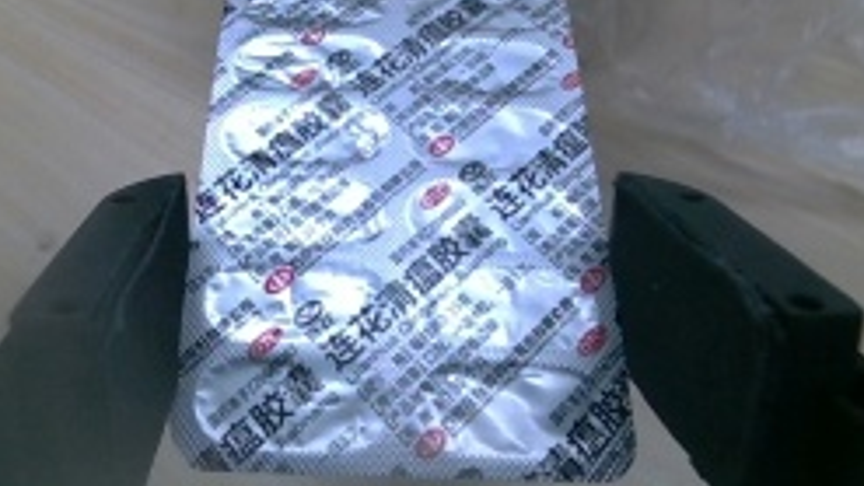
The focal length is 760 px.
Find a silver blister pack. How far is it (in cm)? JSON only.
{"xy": [400, 333], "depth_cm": 8.5}
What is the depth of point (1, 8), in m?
0.278
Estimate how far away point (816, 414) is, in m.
0.067
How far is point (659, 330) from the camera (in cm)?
8.1
